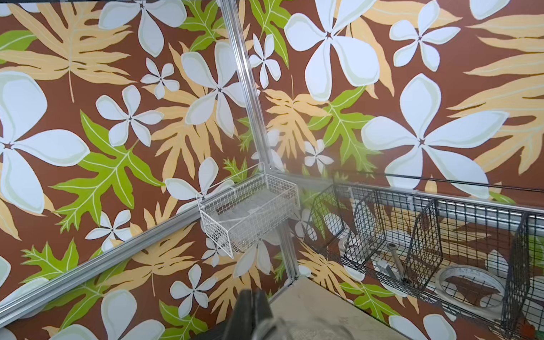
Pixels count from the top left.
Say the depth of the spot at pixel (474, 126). Approximately 41.3 centimeters.
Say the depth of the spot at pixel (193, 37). Approximately 65.9 centimeters.
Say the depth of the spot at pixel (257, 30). Approximately 67.9 centimeters.
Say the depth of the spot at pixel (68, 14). Approximately 47.2 centimeters.
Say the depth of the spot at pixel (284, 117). Approximately 72.7 centimeters.
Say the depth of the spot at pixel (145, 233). Approximately 59.5 centimeters.
